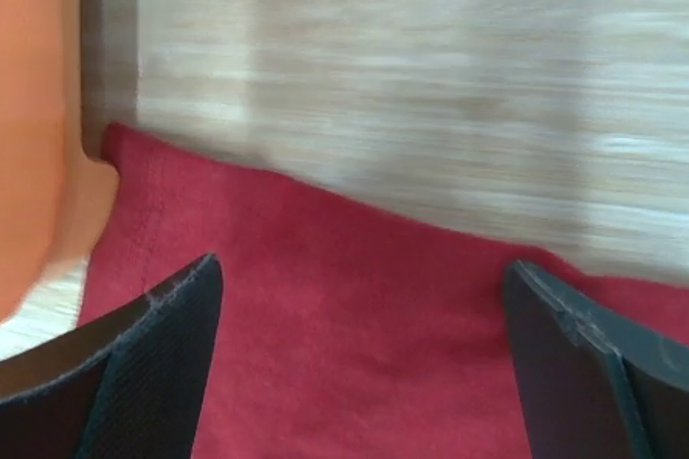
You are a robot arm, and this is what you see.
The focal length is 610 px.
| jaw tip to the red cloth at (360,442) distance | 5.6 centimeters |
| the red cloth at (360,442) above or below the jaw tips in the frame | below |
